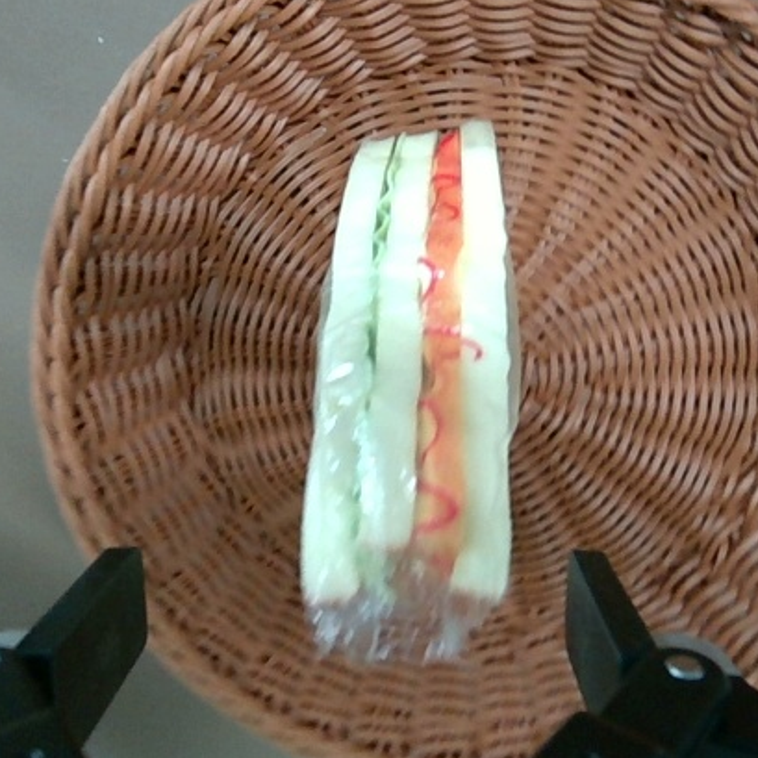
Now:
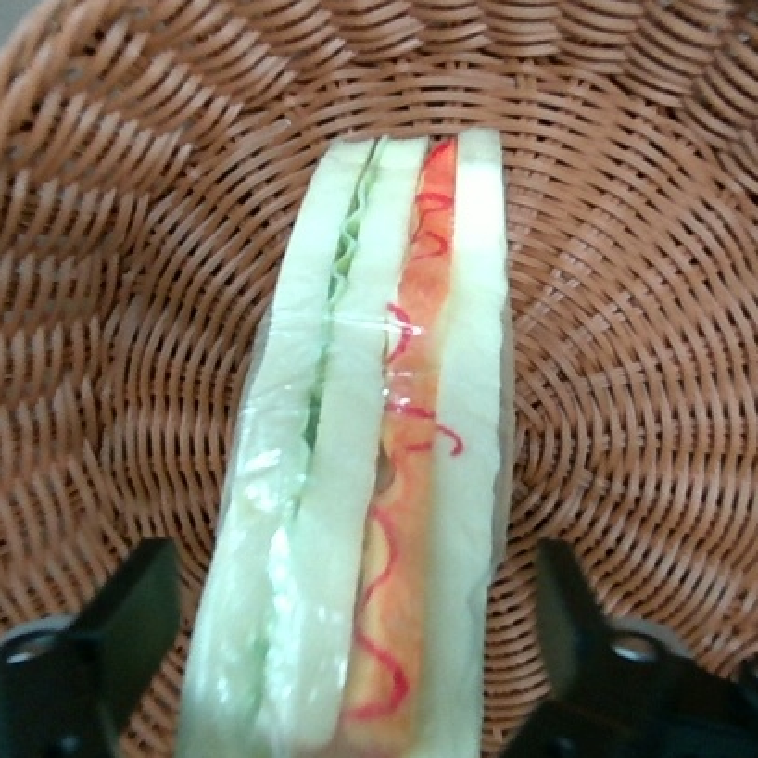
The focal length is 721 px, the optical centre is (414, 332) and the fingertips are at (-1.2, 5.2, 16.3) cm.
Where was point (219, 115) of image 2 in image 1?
[270, 129]
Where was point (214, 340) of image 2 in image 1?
[279, 308]
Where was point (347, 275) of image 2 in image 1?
[385, 240]
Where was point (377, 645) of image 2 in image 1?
[433, 485]
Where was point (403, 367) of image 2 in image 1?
[433, 301]
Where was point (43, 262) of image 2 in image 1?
[144, 256]
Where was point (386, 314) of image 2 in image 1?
[418, 265]
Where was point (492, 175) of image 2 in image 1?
[489, 156]
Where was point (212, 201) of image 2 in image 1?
[269, 197]
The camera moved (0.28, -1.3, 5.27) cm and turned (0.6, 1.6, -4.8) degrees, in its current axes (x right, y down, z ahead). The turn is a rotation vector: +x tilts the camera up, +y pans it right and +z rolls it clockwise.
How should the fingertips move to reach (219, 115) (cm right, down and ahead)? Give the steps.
Same point in image 1: (270, 129)
Lens distortion: small
Without the rotation = (270, 129) rotated by (-0.6, -1.6, 4.8) degrees = (267, 124)
Shift in x = 267 - 219 = 48 px
Pixels from centre = 267 - 414 = -147 px
Depth = (focal length * move right - pixels from centre * move ahead) / shift = (721 * 0.28 - (-147) * 5.27) / 48 = (201.88 - (-774.69)) / 48 = 976.57 / 48 = 20.3 cm
Right of the camera = (x - centre x) * depth / focal length = (219 - 414) * 20.3 / 721 = -5.5 cm
Down from the camera = (y - centre y) * depth / focal length = (115 - 332) * 20.3 / 721 = -6.1 cm
From the fingertips = (right, down, depth) - fingertips = (-5.5, -6.1, 20.3) - (-1.2, 5.2, 16.3) = (-4.3, -11.3, 4.0) cm
Between the fingers? no
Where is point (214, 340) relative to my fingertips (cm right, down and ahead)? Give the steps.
Same point in image 1: (279, 308)
Lens distortion: small
Without the rotation = (279, 308) rotated by (-0.6, -1.6, 4.8) degrees = (260, 303)
Shift in x = 260 - 214 = 46 px
Pixels from centre = 260 - 414 = -154 px
Depth = (focal length * move right - pixels from centre * move ahead) / shift = (721 * 0.28 - (-154) * 5.27) / 46 = (201.88 - (-811.58)) / 46 = 1013.46 / 46 = 22.0 cm
Right of the camera = (x - centre x) * depth / focal length = (214 - 414) * 22.0 / 721 = -6.1 cm
Down from the camera = (y - centre y) * depth / focal length = (340 - 332) * 22.0 / 721 = 0.2 cm
From the fingertips = (right, down, depth) - fingertips = (-6.1, 0.2, 22.0) - (-1.2, 5.2, 16.3) = (-4.9, -5.0, 5.7) cm
Between the fingers? no
